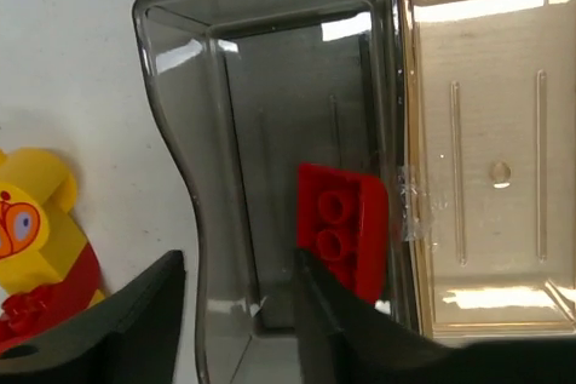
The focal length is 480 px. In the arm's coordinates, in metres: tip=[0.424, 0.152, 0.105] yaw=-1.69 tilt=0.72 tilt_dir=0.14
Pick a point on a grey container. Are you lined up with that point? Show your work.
Grey container: pixel (272, 68)
Going straight down, the gripper lands at: (279, 209)
Offset right in the picture ≈ -0.001 m
Offset up in the picture ≈ 0.062 m
Picture right, in the arm's axes = (cos(yaw), sin(yaw)) = (cos(-1.69), sin(-1.69)) = (-0.119, -0.993)
Picture up, in the arm's axes = (-sin(yaw), cos(yaw)) = (0.993, -0.119)
Move = offset right · picture right + offset up · picture up = -0.001 · (-0.119, -0.993) + 0.062 · (0.993, -0.119) = (0.062, -0.006) m
New position = tip + move = (0.424, 0.152) + (0.062, -0.006) = (0.486, 0.146) m
Distance to move = √(0.062² + (-0.006)²) = 0.062 m
Lined up (within 0.02 m)? 0.062 ≥ 0.02, so no
